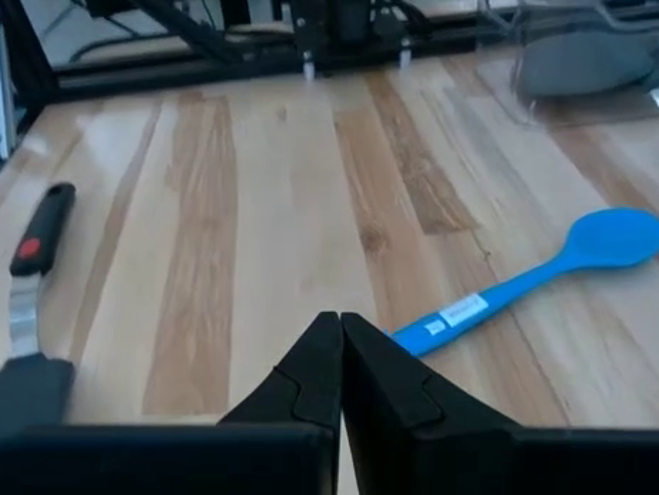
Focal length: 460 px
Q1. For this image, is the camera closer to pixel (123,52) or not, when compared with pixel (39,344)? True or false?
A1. false

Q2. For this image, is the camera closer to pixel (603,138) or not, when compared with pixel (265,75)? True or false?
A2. true

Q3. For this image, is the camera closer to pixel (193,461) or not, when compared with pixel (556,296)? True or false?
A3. true

